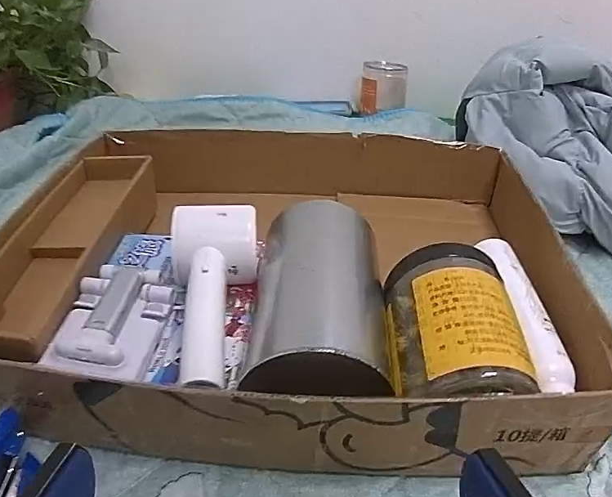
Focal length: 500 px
From the lens, the yellow-label jar at column 460, row 319 is about 9.9 inches away.
The cardboard box at column 517, row 437 is at a depth of 8.8 inches.
The distance separating the white bottle at column 533, row 315 and the yellow-label jar at column 460, row 319 is roughly 3.3 inches.
The real-world distance between the spot at column 135, row 286 and the silver cylinder at column 317, row 298 is approximately 5.5 inches.
The silver cylinder at column 317, row 298 lies at roughly 10.6 inches from the camera.
The range from the camera to the white hair dryer at column 207, row 306 is 11.3 inches.
The cardboard box at column 517, row 437 and the white folding gadget at column 109, row 319 are 9.9 inches apart.
